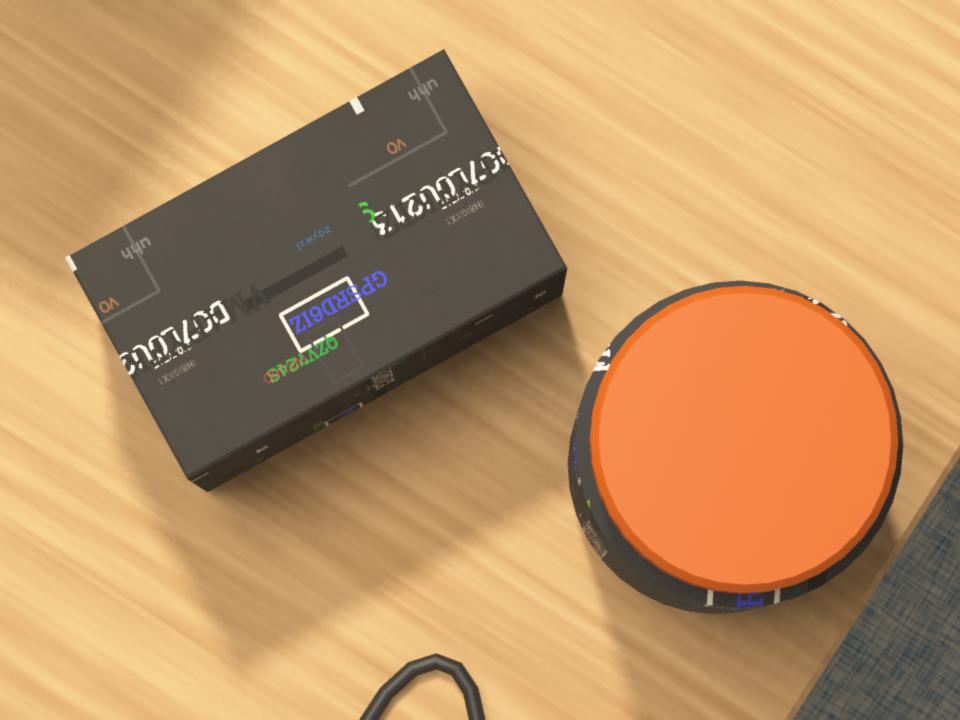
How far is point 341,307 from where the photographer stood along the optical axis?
0.978m

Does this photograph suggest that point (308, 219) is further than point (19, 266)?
No

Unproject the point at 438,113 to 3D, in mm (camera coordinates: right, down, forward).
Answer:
(-11, -66, 983)

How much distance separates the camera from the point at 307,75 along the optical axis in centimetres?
105.7

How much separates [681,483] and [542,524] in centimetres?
13.0

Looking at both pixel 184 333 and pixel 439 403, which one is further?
pixel 439 403

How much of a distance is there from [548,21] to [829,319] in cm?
17.3

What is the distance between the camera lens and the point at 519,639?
3.421 ft

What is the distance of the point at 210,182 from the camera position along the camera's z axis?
3.219 feet

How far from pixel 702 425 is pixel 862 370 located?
0.139 feet

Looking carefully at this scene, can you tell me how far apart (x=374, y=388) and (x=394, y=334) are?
0.131 ft

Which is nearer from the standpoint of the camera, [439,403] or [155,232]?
[155,232]

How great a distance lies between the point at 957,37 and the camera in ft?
3.468

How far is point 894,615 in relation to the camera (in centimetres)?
170.2

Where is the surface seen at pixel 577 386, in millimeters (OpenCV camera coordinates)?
(28, 8, 1049)

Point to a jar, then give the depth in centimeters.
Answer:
(734, 448), 92.1 centimeters

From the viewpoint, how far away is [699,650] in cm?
104.2

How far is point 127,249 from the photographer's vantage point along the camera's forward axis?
0.980 meters
